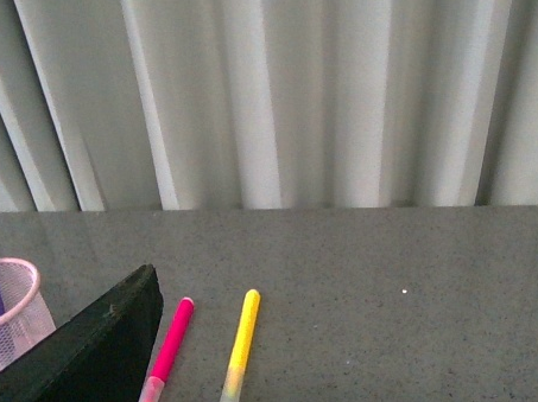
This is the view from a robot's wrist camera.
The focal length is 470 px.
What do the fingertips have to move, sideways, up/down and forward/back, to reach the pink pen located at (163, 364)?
136 millimetres left, 282 millimetres down, 198 millimetres forward

